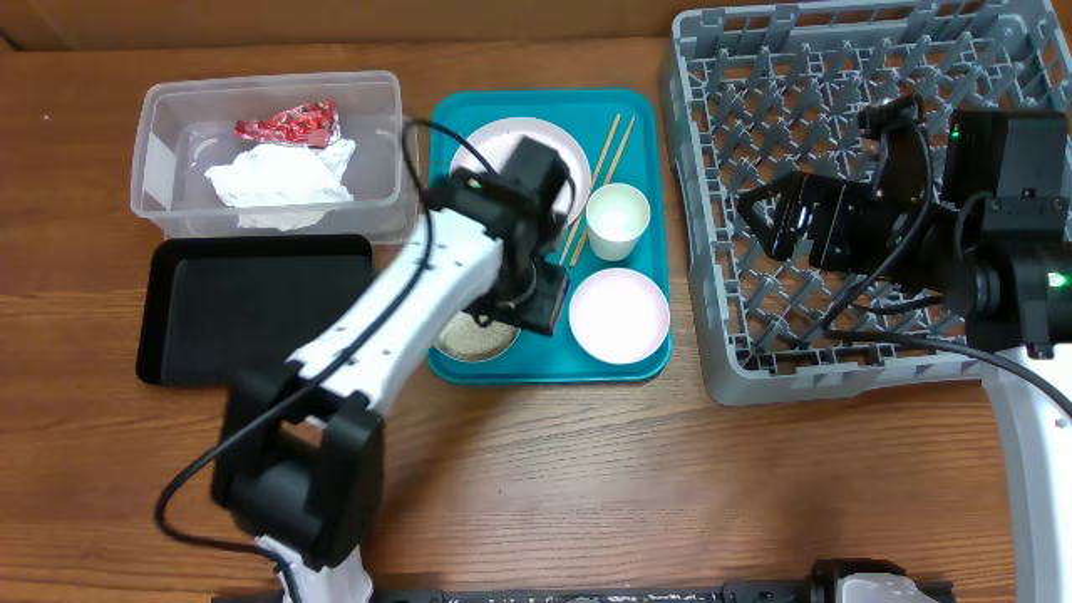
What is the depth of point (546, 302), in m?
0.737
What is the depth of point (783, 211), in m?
0.567
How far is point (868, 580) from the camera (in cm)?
65.6
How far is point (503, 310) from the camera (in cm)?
74.0
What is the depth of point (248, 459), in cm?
45.5
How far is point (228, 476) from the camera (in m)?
0.473
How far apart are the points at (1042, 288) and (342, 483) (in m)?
0.401
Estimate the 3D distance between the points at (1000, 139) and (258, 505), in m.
0.499
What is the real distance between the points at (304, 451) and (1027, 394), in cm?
42.4
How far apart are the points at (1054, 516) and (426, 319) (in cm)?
37.3
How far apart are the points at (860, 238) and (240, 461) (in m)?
0.448
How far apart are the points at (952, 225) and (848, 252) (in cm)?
7.9
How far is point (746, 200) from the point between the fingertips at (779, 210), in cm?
5.5
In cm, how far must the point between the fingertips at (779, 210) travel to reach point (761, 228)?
6.8
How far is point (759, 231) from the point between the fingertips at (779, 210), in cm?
7.6
